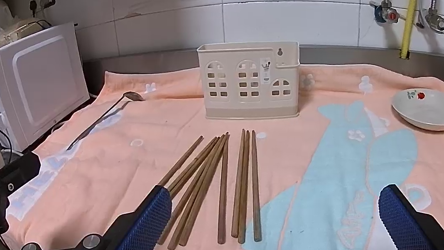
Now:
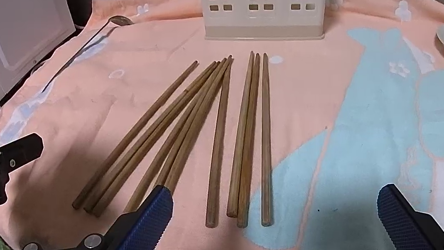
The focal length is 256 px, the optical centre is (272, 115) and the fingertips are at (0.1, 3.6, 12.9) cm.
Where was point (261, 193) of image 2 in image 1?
[253, 221]
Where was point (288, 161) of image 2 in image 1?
[270, 204]
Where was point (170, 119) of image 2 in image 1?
[186, 178]
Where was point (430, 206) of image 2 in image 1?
[370, 229]
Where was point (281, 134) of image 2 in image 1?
[265, 187]
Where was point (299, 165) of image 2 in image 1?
[277, 206]
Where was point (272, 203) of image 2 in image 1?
[260, 227]
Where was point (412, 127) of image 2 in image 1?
[360, 177]
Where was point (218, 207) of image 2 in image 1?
[225, 231]
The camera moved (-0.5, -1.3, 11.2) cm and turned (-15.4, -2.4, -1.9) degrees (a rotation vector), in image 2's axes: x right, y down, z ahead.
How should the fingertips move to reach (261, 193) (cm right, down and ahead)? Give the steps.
Match in image 1: (253, 221)
Lens distortion: too large to triangulate
Estimated depth ≈ 18.9 cm
Right of the camera ≈ -0.9 cm
Down from the camera ≈ 5.9 cm
Offset = (right, down, depth) - fingertips = (-0.9, 5.9, 18.9) - (0.1, 3.6, 12.9) = (-1.0, 2.3, 6.0) cm
Between the fingers? no
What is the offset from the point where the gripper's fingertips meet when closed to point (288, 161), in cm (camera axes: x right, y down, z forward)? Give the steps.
Match in image 1: (270, 204)
Lens distortion: too large to triangulate
Estimated depth ≈ 21.3 cm
Right of the camera = (x - centre x) × depth / focal length = (288 - 272) × 21.3 / 256 = 1.3 cm
Down from the camera = (y - centre y) × depth / focal length = (161 - 115) × 21.3 / 256 = 3.8 cm
Offset = (right, down, depth) - fingertips = (1.3, 3.8, 21.3) - (0.1, 3.6, 12.9) = (1.2, 0.2, 8.4) cm
Between the fingers? no
